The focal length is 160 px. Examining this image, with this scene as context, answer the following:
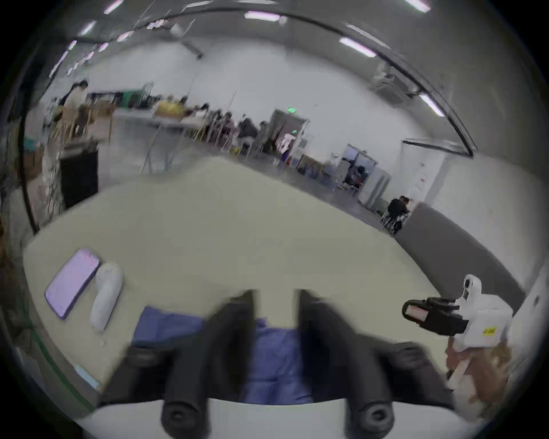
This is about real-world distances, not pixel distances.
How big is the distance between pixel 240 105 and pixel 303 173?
4077 millimetres

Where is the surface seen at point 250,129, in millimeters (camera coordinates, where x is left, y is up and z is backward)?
(719, 2632, -4250)

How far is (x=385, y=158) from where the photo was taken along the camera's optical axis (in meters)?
6.130

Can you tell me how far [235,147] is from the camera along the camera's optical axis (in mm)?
4395

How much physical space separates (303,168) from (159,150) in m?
5.141

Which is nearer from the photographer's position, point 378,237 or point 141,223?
point 141,223

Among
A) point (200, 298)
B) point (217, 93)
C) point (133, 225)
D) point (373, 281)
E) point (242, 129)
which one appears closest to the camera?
point (200, 298)

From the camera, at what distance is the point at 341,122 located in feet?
18.927

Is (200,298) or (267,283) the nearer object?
(200,298)

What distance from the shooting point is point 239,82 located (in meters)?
5.328

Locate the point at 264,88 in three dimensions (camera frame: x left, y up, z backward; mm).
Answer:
(452, 5580, -5421)

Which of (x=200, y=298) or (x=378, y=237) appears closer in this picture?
(x=200, y=298)

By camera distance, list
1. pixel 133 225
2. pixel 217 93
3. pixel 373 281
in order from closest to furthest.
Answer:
1. pixel 133 225
2. pixel 373 281
3. pixel 217 93

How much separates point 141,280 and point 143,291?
2.6 centimetres

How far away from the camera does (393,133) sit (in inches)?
217.06

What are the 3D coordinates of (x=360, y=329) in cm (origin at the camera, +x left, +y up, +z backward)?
(-24.2, -30.6, -34.8)

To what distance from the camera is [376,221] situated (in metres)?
4.969

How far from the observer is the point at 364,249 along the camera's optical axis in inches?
33.55

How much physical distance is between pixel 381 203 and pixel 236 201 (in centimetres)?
740.2

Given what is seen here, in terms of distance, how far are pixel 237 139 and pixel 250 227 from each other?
4512mm

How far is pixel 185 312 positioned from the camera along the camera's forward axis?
9.52 inches

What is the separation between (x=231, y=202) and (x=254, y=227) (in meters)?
0.183

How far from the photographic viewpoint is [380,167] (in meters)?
6.354
